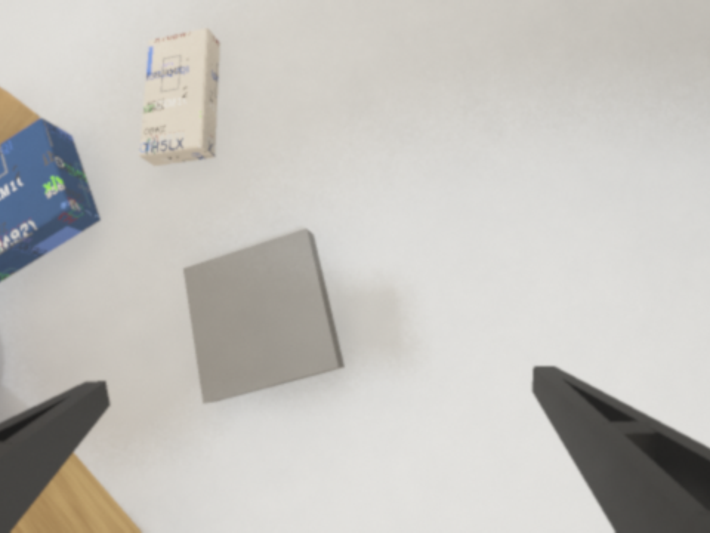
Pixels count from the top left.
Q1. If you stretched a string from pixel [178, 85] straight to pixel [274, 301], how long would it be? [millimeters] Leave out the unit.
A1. 120

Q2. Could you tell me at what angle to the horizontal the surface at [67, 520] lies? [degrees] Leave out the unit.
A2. 90

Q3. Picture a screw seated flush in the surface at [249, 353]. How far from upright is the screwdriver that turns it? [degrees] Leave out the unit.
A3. 0

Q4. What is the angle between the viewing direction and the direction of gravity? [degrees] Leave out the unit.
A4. 19

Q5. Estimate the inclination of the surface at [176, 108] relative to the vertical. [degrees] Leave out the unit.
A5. 90

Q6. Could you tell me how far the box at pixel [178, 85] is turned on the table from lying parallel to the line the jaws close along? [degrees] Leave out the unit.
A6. 90

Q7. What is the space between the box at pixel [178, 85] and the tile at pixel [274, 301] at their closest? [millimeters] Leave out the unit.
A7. 54

